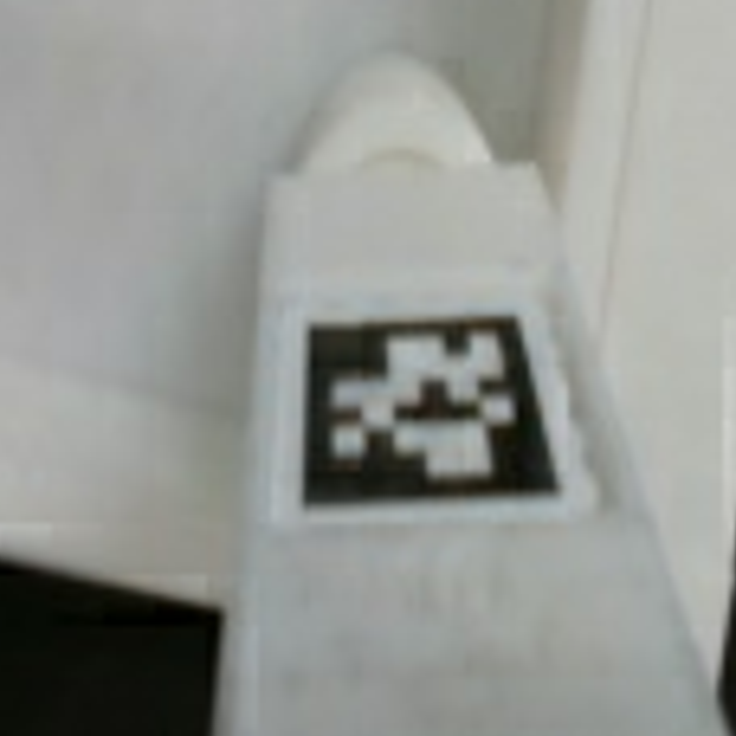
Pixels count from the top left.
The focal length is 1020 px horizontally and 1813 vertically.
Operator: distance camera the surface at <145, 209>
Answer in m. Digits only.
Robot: 0.152
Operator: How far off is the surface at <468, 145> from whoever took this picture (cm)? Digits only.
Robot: 13.0
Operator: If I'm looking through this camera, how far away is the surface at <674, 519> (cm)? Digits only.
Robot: 13.3
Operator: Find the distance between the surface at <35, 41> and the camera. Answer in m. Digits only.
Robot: 0.148
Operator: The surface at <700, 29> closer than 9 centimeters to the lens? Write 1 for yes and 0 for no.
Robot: 0
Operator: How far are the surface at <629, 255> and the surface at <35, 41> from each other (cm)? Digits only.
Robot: 8.6
